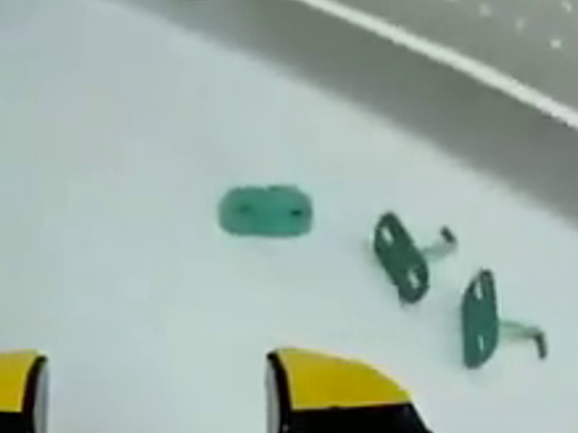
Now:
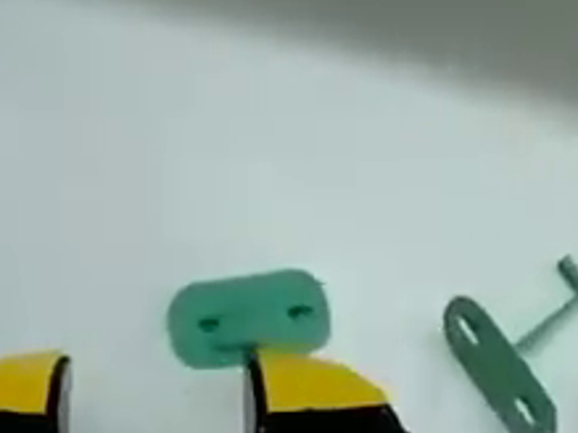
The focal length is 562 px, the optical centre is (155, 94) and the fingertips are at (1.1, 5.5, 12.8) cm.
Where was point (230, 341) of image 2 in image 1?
[255, 220]
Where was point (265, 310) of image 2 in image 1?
[277, 208]
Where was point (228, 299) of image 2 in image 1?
[256, 198]
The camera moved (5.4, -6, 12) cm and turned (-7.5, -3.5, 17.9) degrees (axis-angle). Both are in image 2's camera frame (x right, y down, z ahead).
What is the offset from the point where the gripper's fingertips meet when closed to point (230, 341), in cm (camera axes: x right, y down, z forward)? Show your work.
Same point in image 1: (255, 220)
Lens distortion: large, but it has little effect on this depth
With the camera's turn undone = (255, 220) rotated by (7.5, 3.5, -17.9) degrees = (311, 105)
Disparity in y = 105 - 341 = -236 px
Pixels from centre = 105 - 94 = 11 px
Depth = (focal length × move down - pixels from centre × move ahead) / disparity = (562 × (-6) - 11 × 12) / (-236) = (-3372 - 132) / (-236) = -3504 / (-236) = 14.8 cm
Right of the camera ≈ 2.1 cm
Down from the camera ≈ 7.0 cm
Offset = (right, down, depth) - fingertips = (2.1, 7.0, 14.8) - (1.1, 5.5, 12.8) = (1.0, 1.5, 2.0) cm
If I closed now, would that point be between the fingertips? no
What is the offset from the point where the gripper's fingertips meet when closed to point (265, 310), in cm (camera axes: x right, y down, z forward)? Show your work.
Same point in image 1: (277, 208)
Lens distortion: large, but it has little effect on this depth
With the camera's turn undone = (277, 208) rotated by (7.5, 3.5, -17.9) degrees = (329, 87)
Disparity in y = 87 - 310 = -223 px
Pixels from centre = 87 - 94 = -7 px
Depth = (focal length × move down - pixels from centre × move ahead) / disparity = (562 × (-6) - (-7) × 12) / (-223) = (-3372 - (-84)) / (-223) = -3288 / (-223) = 14.7 cm
Right of the camera ≈ 3.1 cm
Down from the camera ≈ 6.1 cm
Offset = (right, down, depth) - fingertips = (3.1, 6.1, 14.7) - (1.1, 5.5, 12.8) = (2.0, 0.6, 1.9) cm
If I closed now, would that point be between the fingertips? no
